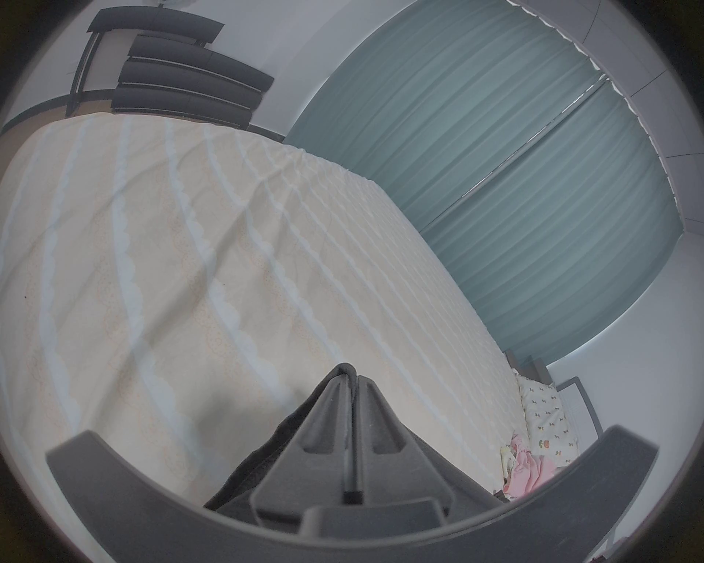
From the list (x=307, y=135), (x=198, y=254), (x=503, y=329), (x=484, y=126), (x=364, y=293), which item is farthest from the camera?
(x=307, y=135)

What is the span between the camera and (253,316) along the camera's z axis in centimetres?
16.5

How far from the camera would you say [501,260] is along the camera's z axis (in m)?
1.191

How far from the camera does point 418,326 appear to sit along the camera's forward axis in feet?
1.261

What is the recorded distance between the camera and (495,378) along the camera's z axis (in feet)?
1.988

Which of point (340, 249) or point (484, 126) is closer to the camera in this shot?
point (340, 249)

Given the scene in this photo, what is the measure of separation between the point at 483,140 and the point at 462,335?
1.400m

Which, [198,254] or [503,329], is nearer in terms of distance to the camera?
[198,254]

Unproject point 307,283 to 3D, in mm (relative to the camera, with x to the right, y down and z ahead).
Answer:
(-56, 3, 237)

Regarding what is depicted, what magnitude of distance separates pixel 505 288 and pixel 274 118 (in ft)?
8.395

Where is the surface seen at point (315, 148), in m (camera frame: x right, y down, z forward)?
(-0.362, -1.315, 1.637)

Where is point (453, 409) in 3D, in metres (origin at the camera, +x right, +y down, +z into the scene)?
(0.195, 0.247, 0.295)

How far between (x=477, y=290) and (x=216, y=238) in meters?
1.630

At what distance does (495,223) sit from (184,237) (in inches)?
63.60

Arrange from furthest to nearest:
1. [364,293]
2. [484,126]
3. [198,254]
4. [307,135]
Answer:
1. [307,135]
2. [484,126]
3. [364,293]
4. [198,254]

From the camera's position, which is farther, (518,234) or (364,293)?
(518,234)

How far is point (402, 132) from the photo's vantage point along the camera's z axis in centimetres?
125.3

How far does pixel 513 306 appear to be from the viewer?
122.9 centimetres

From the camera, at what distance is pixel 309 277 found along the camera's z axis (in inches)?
9.72

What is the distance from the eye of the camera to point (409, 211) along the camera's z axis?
4.648ft

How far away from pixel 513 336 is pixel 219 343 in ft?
6.331

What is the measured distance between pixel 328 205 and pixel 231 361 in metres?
0.391

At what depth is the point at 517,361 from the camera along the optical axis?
123.2 centimetres
